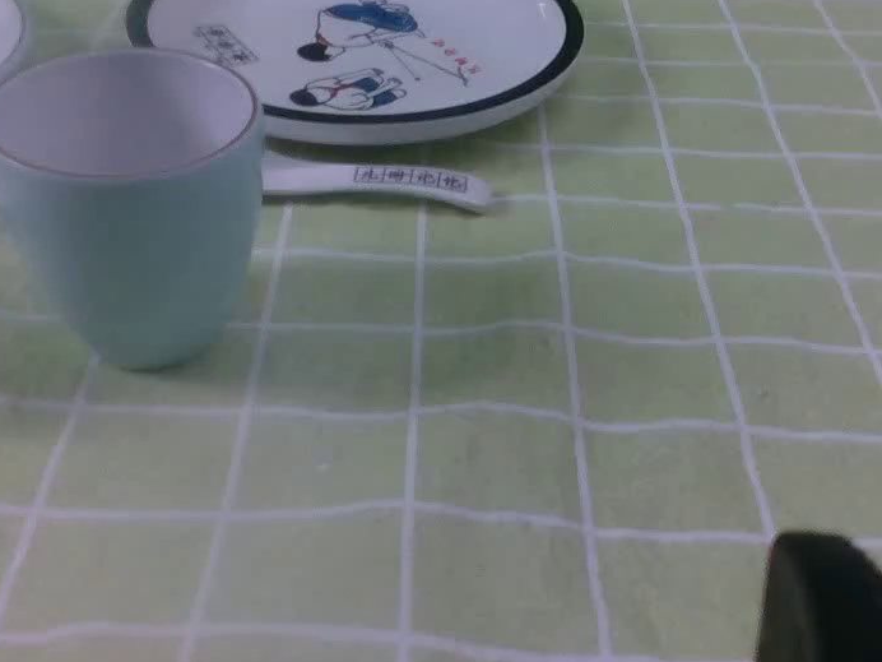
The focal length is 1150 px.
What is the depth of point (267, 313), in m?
0.358
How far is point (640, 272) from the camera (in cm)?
38.3
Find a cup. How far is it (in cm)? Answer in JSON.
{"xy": [124, 204], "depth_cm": 28.4}
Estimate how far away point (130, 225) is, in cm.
28.8
